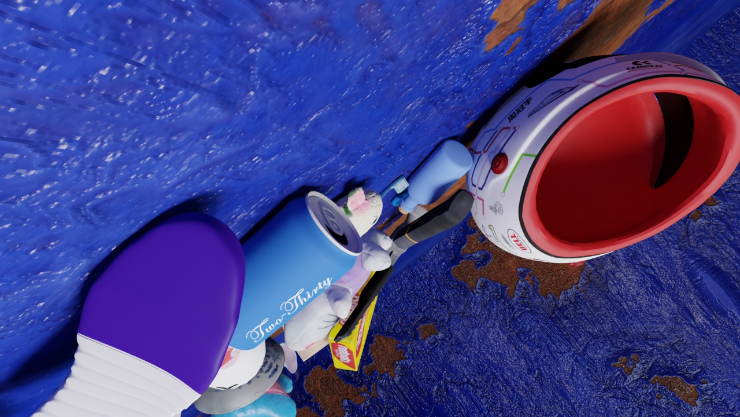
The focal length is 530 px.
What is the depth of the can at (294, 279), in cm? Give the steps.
Edge pixels: (229, 344), (359, 235)
True size ≈ 15.1 cm
Size in the image = √((359 - 229)² + (344 - 235)²) = 170 px
Distance = focal length × true size / size in the image = 530 × 15.1 / 170 = 47.1 cm
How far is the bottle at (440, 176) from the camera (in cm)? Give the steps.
Edge pixels: (399, 208), (465, 147)
True size ≈ 11.9 cm
Size in the image = √((465 - 399)² + (208 - 147)²) = 90 px
Distance = focal length × true size / size in the image = 530 × 11.9 / 90 = 70.1 cm
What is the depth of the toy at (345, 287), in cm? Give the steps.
Edge pixels: (389, 236), (289, 349)
True size ≈ 22.5 cm
Size in the image = √((389 - 289)² + (349 - 236)²) = 151 px
Distance = focal length × true size / size in the image = 530 × 22.5 / 151 = 79.0 cm
